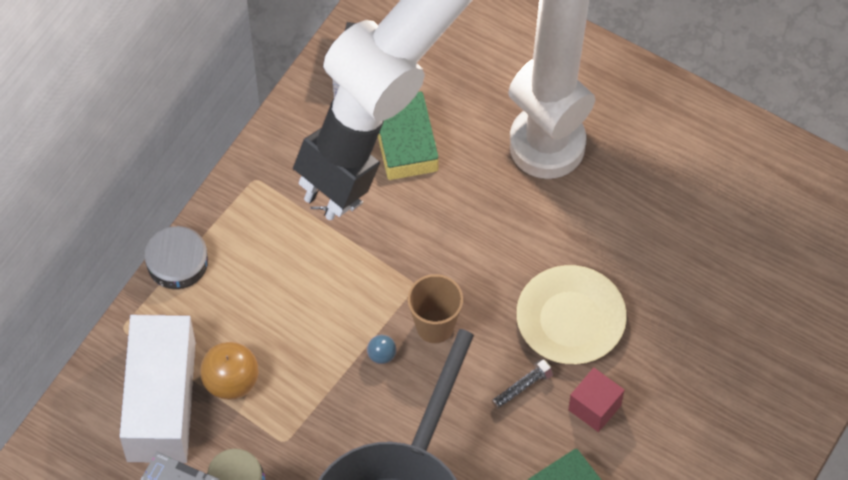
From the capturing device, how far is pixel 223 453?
2949 mm

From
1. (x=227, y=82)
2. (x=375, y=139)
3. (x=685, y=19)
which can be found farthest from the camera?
(x=685, y=19)

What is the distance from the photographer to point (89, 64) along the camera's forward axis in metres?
3.552

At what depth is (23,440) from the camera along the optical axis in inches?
122.50

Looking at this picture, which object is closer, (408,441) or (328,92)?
(408,441)

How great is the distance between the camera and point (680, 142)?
10.911 feet

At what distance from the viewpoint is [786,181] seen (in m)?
3.296

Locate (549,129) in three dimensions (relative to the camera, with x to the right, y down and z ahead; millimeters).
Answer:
(170, -150, 3171)

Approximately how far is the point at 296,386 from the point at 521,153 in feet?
1.515

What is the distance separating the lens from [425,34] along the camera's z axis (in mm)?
2719

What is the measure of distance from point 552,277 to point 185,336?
0.511 m

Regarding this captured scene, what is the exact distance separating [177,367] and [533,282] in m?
0.504

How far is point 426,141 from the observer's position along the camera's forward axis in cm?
328.1

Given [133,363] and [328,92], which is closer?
[133,363]

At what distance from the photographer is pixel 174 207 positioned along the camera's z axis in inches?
164.06

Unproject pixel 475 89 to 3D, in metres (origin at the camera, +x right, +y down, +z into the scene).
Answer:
(0.074, -0.217, 3.367)

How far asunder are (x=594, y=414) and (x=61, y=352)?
1267 mm
